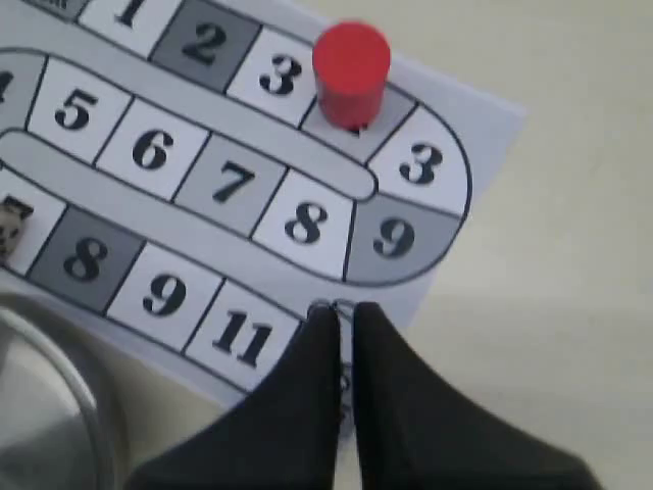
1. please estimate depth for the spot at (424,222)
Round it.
It's roughly 26 cm from the lens.
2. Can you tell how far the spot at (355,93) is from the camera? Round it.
About 21 cm from the camera.
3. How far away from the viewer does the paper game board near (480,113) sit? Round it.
Depth: 26 cm.
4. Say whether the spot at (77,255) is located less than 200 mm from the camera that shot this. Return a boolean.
False
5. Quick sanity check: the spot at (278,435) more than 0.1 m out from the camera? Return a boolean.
False
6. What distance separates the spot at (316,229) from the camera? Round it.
About 26 cm from the camera.
